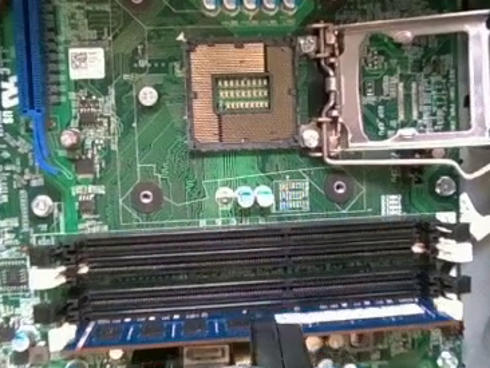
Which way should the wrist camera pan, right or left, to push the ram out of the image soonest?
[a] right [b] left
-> [a] right
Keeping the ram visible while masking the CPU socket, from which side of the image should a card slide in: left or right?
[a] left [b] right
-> [b] right
